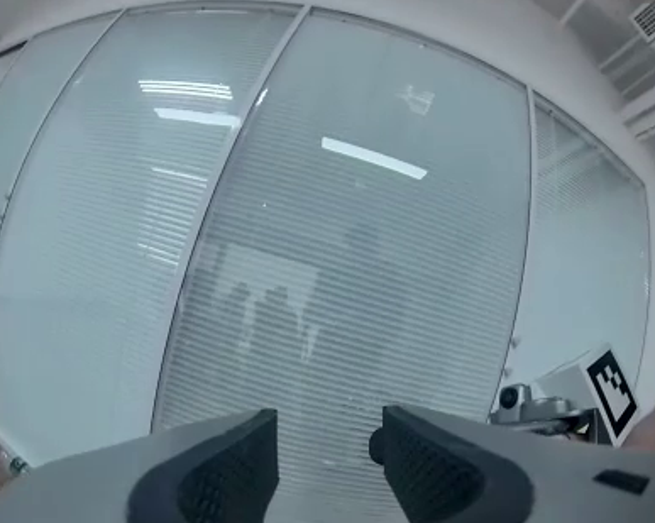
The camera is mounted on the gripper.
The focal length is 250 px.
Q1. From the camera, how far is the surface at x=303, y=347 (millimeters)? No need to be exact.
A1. ~750 millimeters

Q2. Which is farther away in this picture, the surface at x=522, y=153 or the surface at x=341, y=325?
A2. The surface at x=522, y=153

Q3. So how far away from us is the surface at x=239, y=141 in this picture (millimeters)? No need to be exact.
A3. ~825 millimeters

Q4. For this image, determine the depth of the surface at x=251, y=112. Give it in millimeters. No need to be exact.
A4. ~842 millimeters

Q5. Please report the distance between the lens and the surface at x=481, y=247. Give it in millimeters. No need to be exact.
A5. ~837 millimeters

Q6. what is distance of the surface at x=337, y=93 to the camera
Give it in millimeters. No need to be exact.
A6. ~878 millimeters

